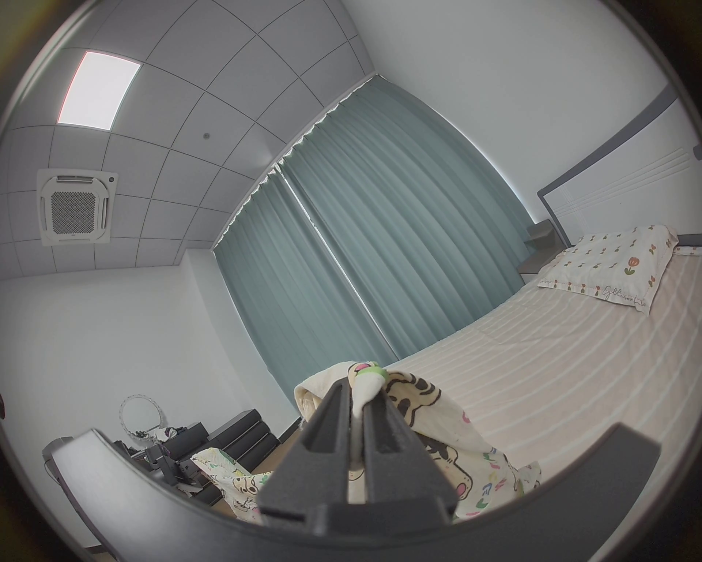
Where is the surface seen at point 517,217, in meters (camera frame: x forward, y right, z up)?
(1.194, 1.378, 0.526)

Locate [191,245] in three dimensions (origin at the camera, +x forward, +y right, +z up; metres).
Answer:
(2.232, -2.326, 0.523)

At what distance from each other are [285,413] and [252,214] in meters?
2.65

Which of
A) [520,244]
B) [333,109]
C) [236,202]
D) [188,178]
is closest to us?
[520,244]

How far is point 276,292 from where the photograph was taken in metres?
2.12

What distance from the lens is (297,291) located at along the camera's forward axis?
2.00 metres

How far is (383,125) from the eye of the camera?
4.923 ft

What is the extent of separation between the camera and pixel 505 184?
1.19 metres

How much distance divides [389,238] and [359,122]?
1288 mm

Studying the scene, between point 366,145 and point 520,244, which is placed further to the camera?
point 366,145

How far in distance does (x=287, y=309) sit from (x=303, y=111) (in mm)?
2205

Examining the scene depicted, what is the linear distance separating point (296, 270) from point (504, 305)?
1.86m

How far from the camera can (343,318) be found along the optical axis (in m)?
1.81

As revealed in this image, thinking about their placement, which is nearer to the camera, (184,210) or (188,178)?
(188,178)

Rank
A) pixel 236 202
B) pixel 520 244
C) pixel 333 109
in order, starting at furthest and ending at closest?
pixel 236 202 → pixel 333 109 → pixel 520 244

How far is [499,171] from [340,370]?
1.88 metres

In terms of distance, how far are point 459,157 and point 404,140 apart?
1.691 feet

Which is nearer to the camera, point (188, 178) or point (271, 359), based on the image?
point (188, 178)

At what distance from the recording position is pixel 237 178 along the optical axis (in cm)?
187.2

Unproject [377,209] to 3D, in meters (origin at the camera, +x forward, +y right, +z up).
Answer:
(1.609, 0.235, 0.638)

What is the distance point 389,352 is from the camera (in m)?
1.66

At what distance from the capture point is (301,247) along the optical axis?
193.1cm

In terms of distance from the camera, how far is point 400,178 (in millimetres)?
1506
